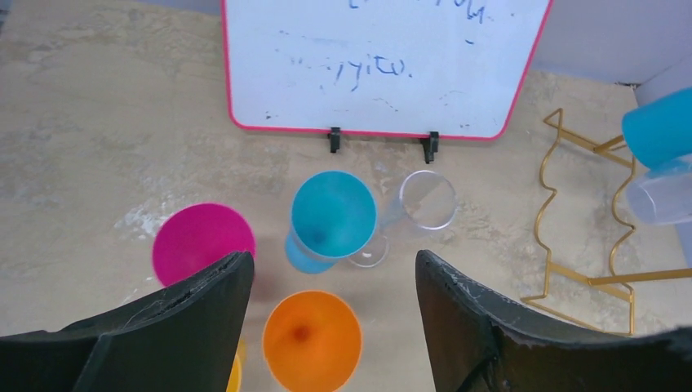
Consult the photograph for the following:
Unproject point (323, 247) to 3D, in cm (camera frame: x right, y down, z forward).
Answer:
(-3.3, 5.7, 41.7)

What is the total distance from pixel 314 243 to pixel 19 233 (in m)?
0.343

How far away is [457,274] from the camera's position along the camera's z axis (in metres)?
0.112

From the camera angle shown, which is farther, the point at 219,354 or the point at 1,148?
the point at 1,148

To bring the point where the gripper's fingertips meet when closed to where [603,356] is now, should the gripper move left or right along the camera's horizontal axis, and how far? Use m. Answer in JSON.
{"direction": "right", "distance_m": 0.039}

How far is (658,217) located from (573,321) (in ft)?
0.698

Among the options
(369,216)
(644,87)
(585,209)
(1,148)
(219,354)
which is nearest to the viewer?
(219,354)

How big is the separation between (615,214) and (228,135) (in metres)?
0.657

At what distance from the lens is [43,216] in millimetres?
414

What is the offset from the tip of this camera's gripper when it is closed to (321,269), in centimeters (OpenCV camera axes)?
(-3.0, 6.6, 30.8)

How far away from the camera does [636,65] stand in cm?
68.7

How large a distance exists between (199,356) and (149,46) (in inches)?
21.95

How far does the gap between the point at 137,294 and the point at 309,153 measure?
0.933ft

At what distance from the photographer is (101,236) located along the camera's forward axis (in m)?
0.422

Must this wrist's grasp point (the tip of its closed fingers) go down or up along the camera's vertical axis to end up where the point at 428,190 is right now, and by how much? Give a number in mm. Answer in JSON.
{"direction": "up", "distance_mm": 32}

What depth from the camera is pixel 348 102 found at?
0.488 metres

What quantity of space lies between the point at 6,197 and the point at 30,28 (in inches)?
9.70

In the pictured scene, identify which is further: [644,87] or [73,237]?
[644,87]

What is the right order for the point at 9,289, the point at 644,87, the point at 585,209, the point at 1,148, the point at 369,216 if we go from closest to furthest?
the point at 369,216 → the point at 9,289 → the point at 1,148 → the point at 585,209 → the point at 644,87

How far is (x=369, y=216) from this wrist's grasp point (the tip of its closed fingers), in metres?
0.196

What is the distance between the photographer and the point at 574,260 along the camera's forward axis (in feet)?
1.862

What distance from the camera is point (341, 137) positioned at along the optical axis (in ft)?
1.764

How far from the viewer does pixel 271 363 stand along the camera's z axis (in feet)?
0.928

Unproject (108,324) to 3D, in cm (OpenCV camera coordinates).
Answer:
(-5.0, 2.6, 7.1)

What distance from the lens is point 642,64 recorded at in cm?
68.4

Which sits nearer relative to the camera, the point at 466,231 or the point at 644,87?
the point at 466,231

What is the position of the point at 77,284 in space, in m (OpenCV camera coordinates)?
(-0.317, 0.098, 0.400)
